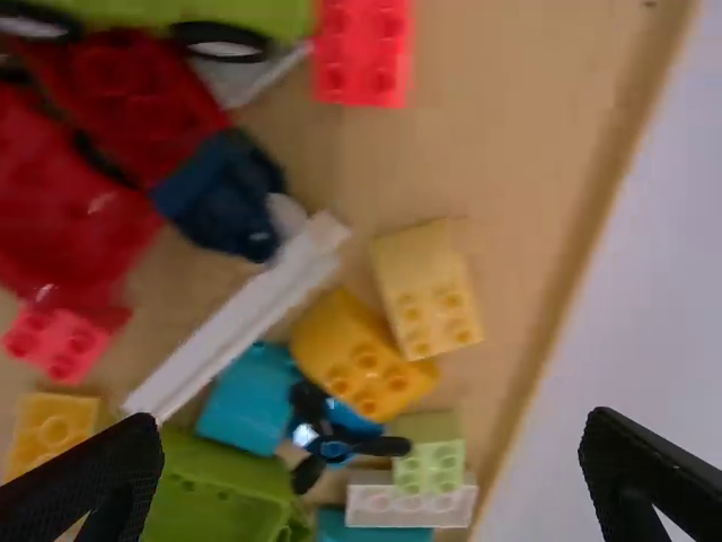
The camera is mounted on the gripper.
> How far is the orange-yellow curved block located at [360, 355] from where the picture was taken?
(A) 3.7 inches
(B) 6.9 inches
B
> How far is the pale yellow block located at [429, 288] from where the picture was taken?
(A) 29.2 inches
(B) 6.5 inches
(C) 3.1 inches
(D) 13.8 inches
B
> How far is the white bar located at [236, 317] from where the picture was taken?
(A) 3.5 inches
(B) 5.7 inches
B
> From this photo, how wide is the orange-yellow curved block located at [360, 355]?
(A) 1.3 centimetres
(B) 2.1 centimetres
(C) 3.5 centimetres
C
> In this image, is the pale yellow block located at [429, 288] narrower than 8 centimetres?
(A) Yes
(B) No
A
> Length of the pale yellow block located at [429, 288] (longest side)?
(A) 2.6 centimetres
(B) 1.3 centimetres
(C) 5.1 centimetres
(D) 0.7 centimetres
C
